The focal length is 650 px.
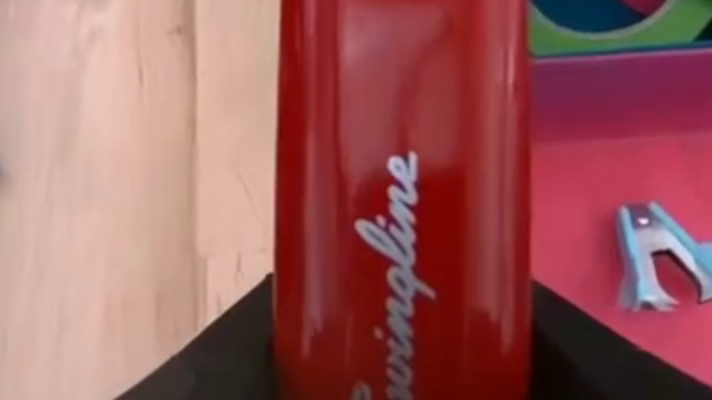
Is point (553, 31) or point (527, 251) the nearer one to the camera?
point (527, 251)

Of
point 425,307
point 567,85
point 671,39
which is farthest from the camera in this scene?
point 671,39

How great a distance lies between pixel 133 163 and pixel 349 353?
29.2 centimetres

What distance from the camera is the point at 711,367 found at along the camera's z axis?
30.1cm

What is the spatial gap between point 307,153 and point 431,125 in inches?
0.57

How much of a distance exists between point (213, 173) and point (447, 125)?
0.274 meters

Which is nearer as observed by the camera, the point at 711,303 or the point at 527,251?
the point at 527,251

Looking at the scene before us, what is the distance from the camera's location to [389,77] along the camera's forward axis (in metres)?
0.074

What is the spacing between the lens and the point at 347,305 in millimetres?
71

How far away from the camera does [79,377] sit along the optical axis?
0.954 ft

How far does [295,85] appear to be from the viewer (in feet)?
0.252

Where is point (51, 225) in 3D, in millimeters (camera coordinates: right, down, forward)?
(-154, 13, 320)

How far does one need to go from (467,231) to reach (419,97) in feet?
0.052

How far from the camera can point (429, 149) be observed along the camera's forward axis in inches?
2.87

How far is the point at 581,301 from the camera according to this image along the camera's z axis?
1.023 feet

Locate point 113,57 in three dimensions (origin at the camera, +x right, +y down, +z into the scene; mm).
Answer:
(-139, -82, 362)

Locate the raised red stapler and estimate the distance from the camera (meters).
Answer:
(403,125), 0.073 meters

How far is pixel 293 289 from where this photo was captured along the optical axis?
0.241ft
